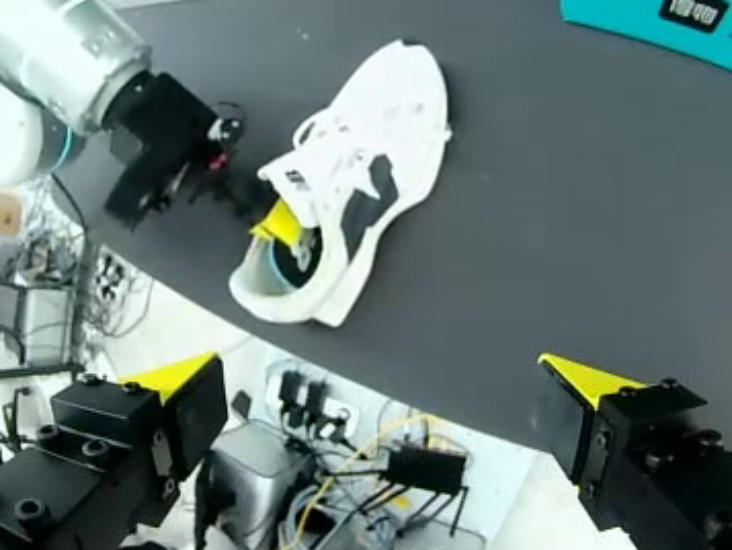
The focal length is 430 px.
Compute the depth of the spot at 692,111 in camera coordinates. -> 30.6 cm.
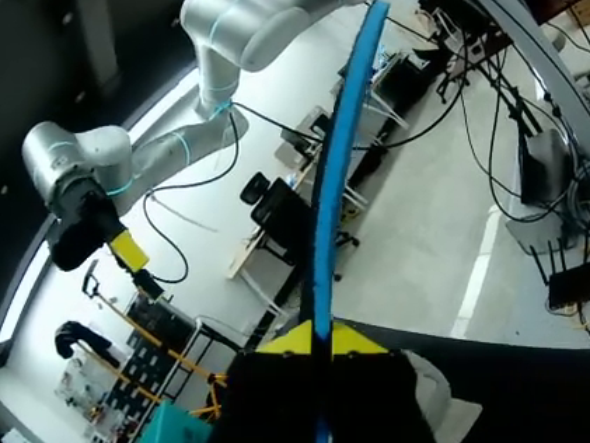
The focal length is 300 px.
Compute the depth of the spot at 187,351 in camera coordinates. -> 248.7 cm.
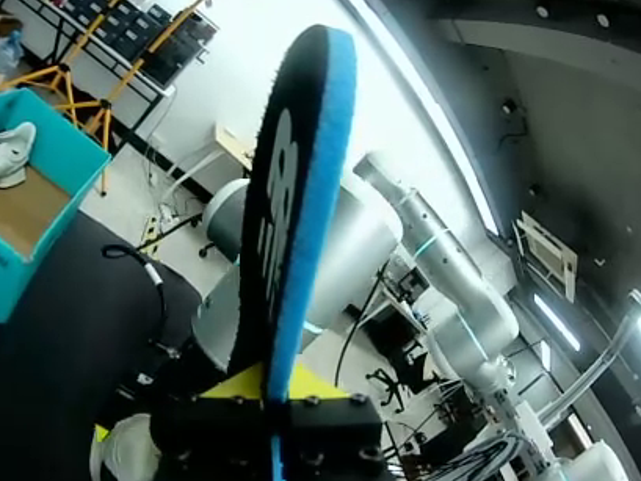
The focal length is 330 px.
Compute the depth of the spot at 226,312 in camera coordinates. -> 24.9 cm.
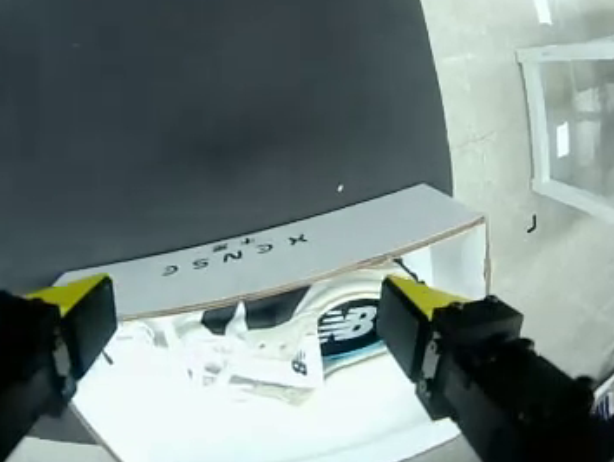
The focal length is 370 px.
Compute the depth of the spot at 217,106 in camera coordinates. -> 28.5 cm.
